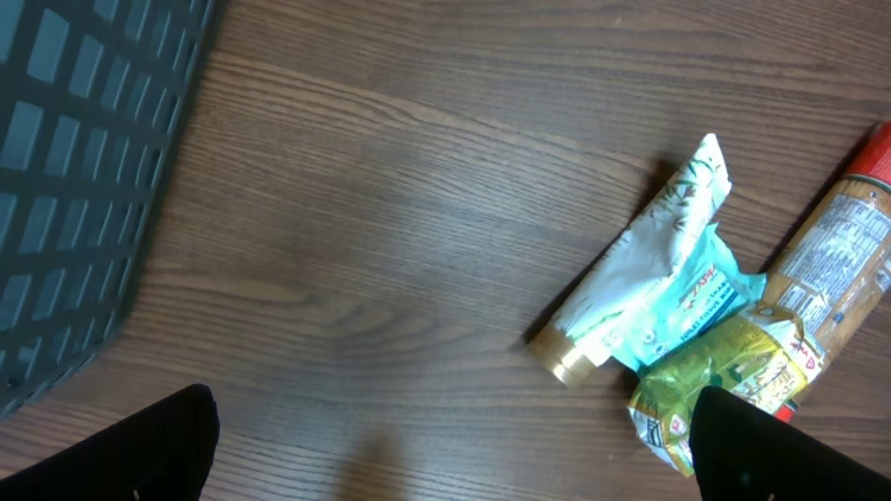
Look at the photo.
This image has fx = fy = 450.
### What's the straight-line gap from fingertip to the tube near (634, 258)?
about 28.6 centimetres

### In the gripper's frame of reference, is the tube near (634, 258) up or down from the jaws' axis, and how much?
down: 8.3 centimetres

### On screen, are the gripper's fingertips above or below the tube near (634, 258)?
below

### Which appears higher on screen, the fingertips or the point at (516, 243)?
the point at (516, 243)

